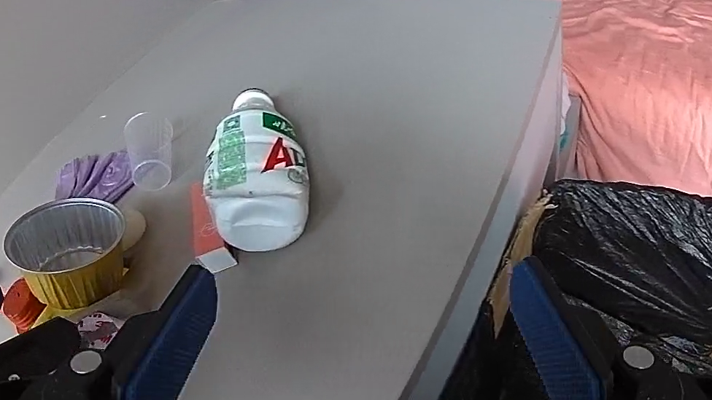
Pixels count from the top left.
To slide the black bag @ column 675, row 270 away from the centre of the photo, which side of it should you push on, left or right? Return JSON.
Answer: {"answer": "left"}
Is a small rightward camera yaw a good way to centre the black bag @ column 675, row 270? Return JSON.
Answer: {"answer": "yes"}
